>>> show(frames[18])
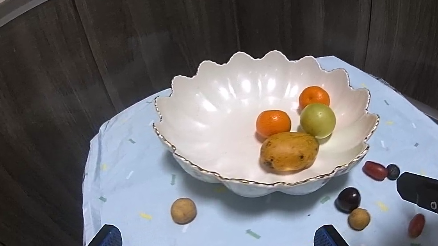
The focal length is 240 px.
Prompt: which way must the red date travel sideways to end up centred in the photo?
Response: Left.

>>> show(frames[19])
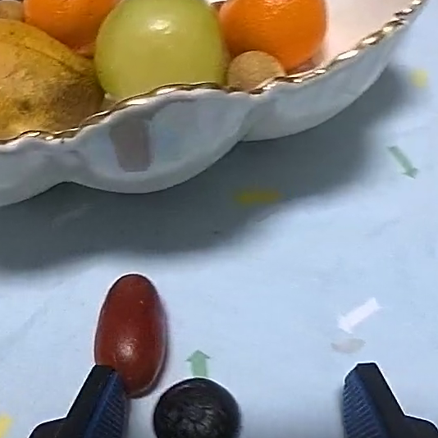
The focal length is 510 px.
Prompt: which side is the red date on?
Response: Left.

